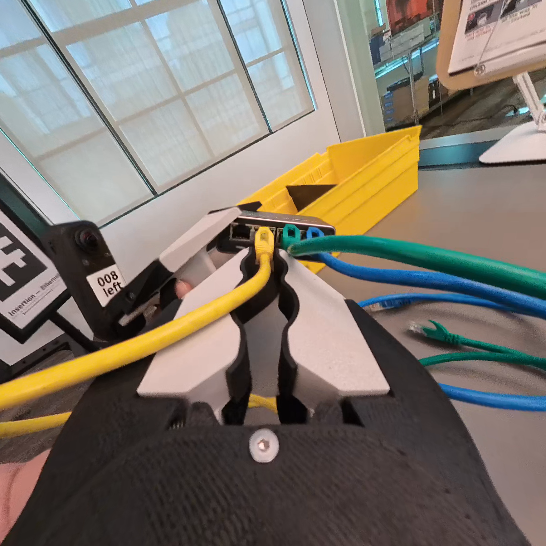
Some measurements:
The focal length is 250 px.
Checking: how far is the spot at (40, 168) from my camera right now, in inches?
Approximately 83.4 in.
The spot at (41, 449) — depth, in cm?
Approximately 138.2 cm.
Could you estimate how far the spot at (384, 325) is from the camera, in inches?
Approximately 10.2 in.
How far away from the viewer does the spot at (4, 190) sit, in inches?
Approximately 37.9 in.
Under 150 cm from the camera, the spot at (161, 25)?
No.
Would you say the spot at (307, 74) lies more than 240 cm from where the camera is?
Yes.
